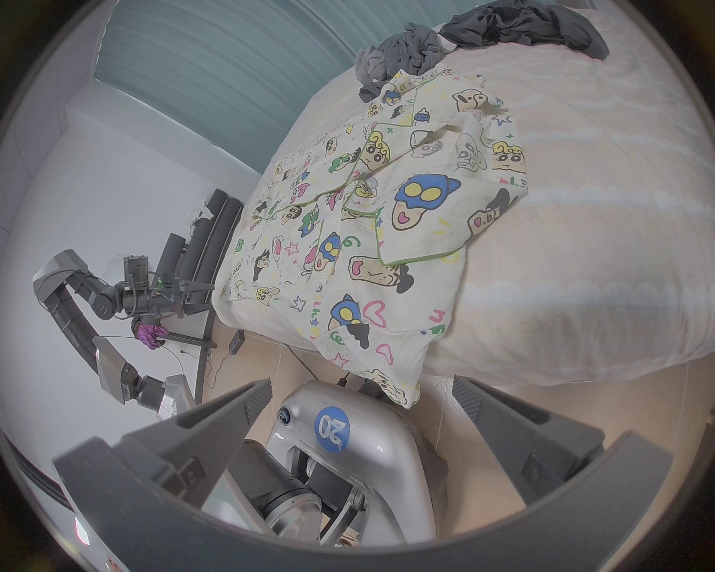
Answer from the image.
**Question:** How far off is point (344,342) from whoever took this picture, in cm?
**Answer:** 18.5

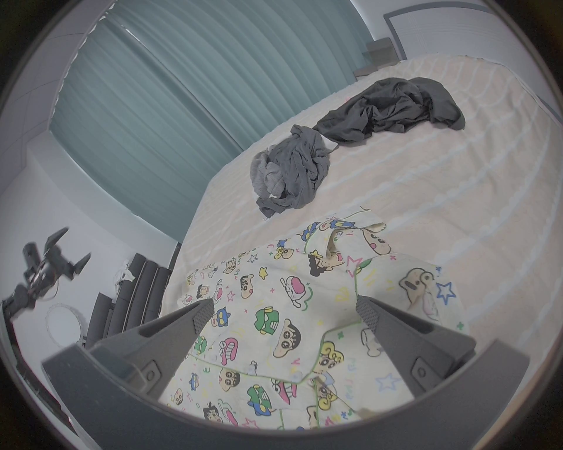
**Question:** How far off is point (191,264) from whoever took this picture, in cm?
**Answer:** 50.8

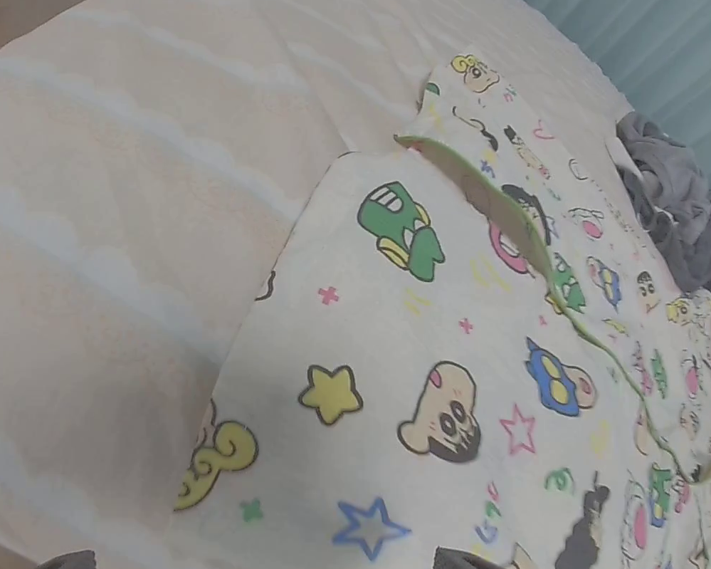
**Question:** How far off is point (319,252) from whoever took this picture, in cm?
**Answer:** 15.0

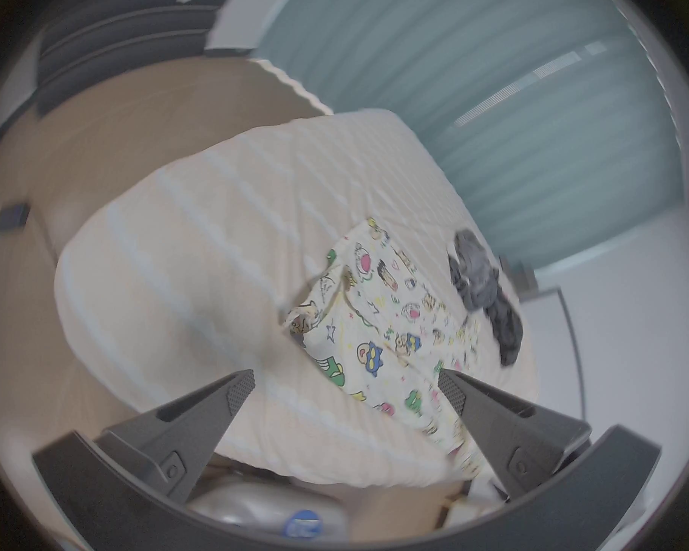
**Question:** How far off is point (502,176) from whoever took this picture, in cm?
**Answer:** 111.9

